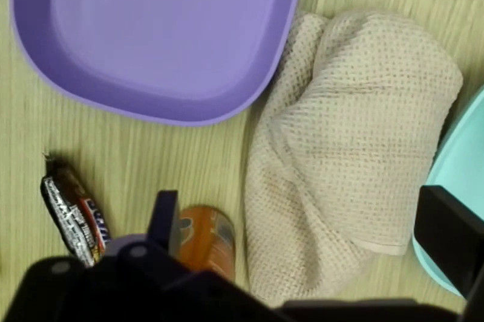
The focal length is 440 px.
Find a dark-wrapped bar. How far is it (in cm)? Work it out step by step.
Position in the image: (75, 212)
Opposite edges: (53, 219), (91, 197)
Apparent span = √((91 − 53)² + (219 − 197)²) = 44 px
Real span ≈ 3.2 cm
Depth = focal length × real span / apparent span = 440 × 3.2 / 44 = 32.0 cm
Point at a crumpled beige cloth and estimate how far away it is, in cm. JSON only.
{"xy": [356, 124], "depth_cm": 26.3}
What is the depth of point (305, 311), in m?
0.09
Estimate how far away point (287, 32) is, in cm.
28.5
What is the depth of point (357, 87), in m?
0.27
